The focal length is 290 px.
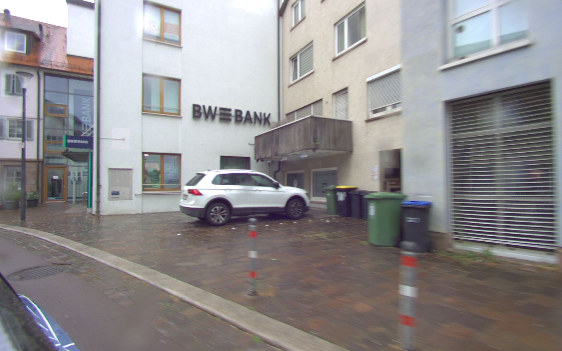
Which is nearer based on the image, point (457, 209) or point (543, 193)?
point (543, 193)

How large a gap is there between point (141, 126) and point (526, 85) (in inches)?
486

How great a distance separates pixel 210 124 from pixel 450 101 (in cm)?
1030

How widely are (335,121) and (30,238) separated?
30.9ft

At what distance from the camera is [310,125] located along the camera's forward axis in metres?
9.90

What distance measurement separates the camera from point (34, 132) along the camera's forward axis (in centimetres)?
1767

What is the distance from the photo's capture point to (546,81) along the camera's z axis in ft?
15.2

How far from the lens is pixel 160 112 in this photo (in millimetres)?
12834

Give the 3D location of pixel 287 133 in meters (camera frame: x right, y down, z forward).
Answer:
(0.41, -1.54, 11.24)

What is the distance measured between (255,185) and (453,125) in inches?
217

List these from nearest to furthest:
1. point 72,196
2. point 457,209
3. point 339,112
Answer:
point 457,209, point 339,112, point 72,196

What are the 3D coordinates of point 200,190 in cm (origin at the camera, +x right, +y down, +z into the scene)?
(-217, 45, 835)

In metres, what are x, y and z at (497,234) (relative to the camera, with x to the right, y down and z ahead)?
(3.79, 0.99, 5.01)

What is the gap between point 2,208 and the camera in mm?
13963

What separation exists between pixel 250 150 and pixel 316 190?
3965 mm

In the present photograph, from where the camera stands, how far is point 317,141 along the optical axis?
9946mm

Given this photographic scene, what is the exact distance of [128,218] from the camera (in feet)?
38.9

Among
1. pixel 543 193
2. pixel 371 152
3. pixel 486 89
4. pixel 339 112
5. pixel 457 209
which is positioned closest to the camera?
pixel 543 193

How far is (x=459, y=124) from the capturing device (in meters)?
5.45

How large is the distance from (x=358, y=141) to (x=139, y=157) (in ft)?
28.9

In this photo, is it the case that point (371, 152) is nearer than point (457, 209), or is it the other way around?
point (457, 209)

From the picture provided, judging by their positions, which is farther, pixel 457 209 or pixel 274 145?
pixel 274 145

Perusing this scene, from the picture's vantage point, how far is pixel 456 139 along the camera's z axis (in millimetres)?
5512
